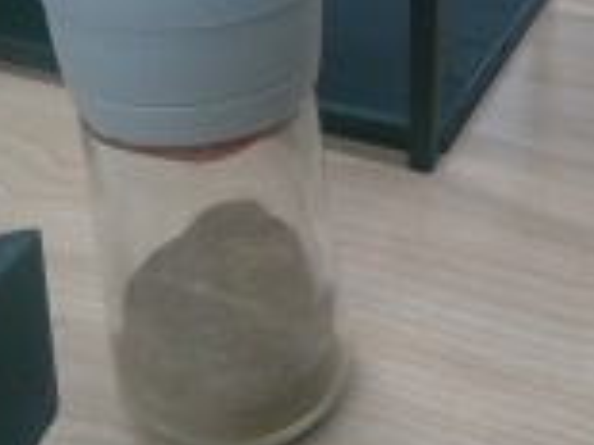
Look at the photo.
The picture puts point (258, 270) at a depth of 188 millimetres.
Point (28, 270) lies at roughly 90 millimetres from the camera.
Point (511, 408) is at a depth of 232 millimetres.
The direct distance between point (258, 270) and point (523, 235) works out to 135 millimetres.
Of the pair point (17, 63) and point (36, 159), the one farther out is point (17, 63).
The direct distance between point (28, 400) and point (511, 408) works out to 171 millimetres.
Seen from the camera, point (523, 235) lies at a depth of 290 millimetres.
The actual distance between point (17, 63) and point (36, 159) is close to 101 millimetres.
